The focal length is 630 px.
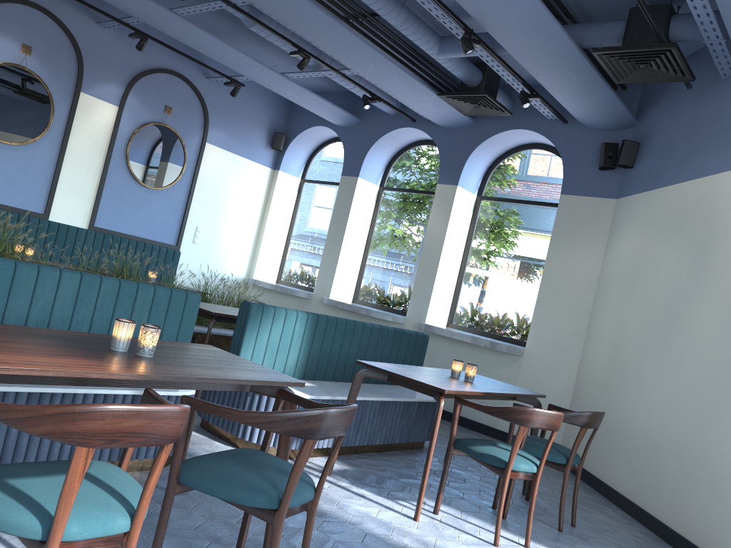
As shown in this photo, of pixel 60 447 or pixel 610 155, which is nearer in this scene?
pixel 60 447

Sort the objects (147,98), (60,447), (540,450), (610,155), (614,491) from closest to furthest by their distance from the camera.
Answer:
(60,447), (540,450), (614,491), (610,155), (147,98)

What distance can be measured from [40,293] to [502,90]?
5.48 metres

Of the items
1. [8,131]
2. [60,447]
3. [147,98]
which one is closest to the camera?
[60,447]

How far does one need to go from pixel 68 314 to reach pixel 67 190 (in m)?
4.68

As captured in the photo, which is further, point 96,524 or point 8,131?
point 8,131

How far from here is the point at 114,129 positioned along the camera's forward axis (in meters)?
7.66

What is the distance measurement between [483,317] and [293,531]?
195 inches

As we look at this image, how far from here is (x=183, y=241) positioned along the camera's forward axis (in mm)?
8660

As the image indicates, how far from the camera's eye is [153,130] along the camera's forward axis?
8.05 m

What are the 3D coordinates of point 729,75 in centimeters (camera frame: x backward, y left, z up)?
(-493, -283, 154)

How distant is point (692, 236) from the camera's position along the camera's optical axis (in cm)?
492

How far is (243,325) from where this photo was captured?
13.9 feet

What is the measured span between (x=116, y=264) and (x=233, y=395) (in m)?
2.30

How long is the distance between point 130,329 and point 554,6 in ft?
14.9

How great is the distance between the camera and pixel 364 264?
8866mm

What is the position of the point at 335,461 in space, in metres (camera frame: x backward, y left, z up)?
(-4.05, 0.19, -1.20)

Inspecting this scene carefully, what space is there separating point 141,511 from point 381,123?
7.31 metres

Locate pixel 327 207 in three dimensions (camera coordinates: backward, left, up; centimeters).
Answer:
(-953, 58, 100)

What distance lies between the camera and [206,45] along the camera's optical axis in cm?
687

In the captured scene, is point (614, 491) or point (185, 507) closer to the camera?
point (185, 507)

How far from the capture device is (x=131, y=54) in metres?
7.69

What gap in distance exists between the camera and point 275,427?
207 cm
